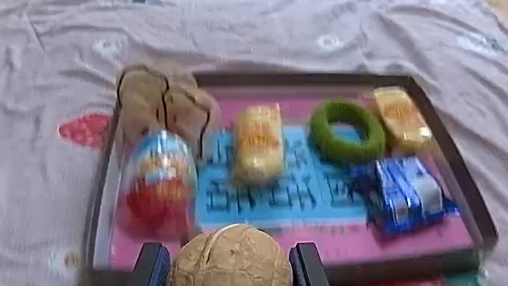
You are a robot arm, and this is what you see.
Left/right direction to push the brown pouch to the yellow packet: right.
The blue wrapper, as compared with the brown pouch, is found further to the right in the image.
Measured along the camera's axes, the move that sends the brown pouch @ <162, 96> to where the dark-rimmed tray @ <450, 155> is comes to 26.0 cm to the right, 5.3 cm down and 1.9 cm back.
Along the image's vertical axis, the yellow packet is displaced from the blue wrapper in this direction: up.
